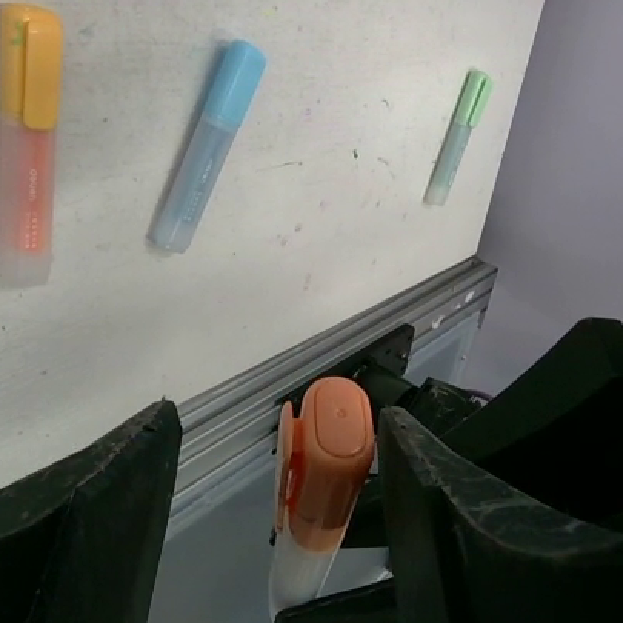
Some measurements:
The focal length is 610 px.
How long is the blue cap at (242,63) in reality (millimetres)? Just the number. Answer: 43
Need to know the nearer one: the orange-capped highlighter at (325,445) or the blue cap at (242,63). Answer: orange-capped highlighter
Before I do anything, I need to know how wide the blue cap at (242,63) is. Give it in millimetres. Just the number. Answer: 22
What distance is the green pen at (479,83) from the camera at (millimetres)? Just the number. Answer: 526
